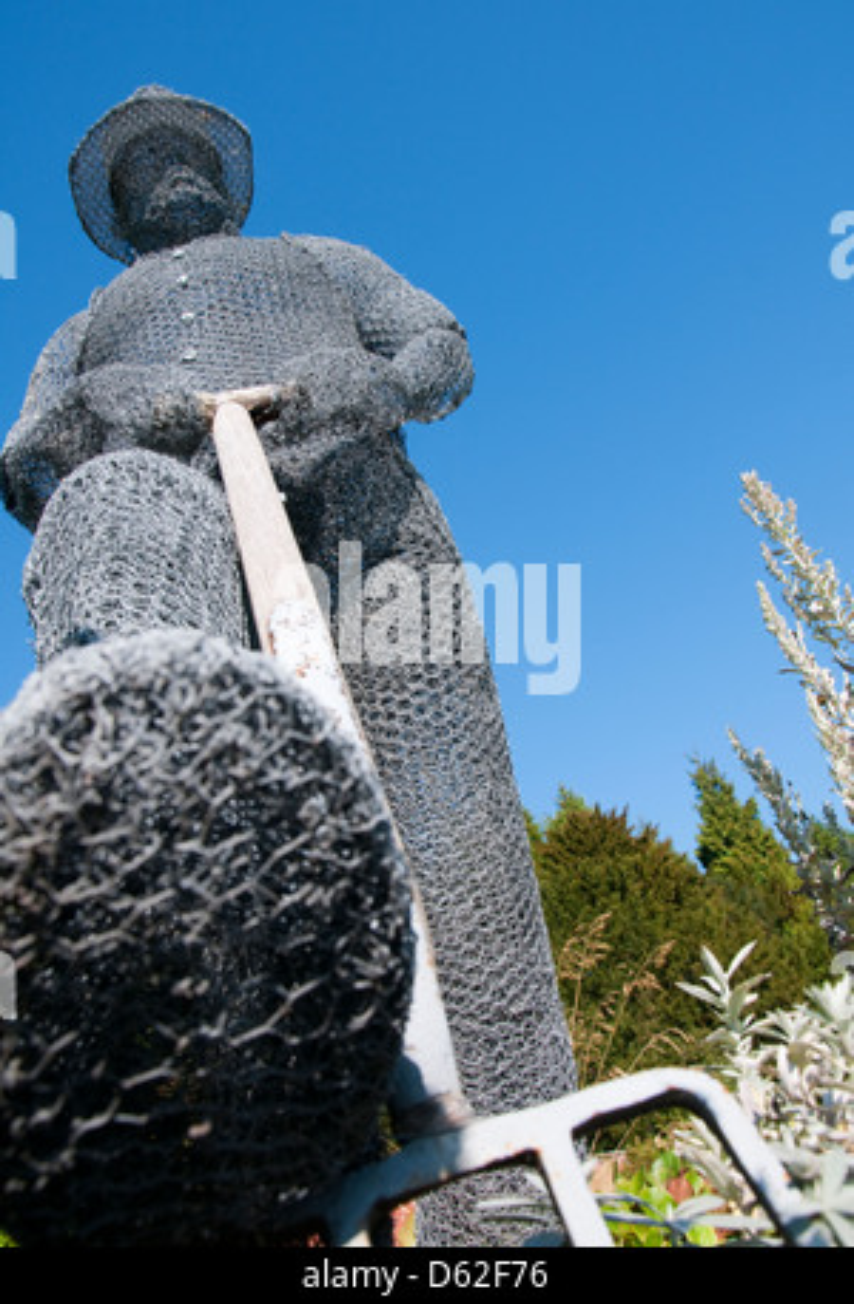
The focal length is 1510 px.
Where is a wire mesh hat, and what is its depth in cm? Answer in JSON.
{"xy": [135, 126], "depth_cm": 273.2}
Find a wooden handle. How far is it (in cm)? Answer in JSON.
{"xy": [277, 568], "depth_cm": 175.8}
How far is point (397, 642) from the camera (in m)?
2.247
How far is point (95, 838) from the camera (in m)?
1.173
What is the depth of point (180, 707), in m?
1.203
